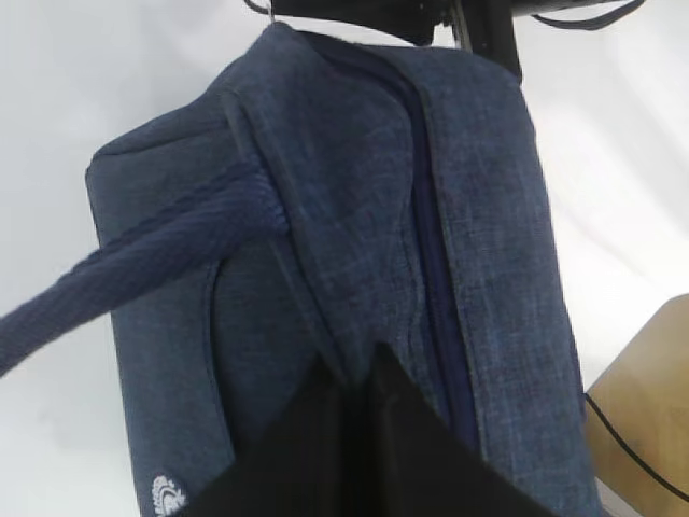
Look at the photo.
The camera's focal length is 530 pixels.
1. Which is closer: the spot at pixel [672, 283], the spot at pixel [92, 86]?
spot at pixel [92, 86]
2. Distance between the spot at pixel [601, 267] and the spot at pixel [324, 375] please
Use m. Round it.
0.41
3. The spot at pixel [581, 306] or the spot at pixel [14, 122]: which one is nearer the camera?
spot at pixel [14, 122]
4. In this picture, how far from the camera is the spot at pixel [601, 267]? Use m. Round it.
0.45
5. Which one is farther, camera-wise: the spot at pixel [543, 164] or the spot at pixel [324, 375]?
spot at pixel [543, 164]
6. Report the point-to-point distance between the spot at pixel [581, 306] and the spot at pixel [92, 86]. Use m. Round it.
0.41
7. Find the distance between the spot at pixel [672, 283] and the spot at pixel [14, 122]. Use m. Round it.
0.53
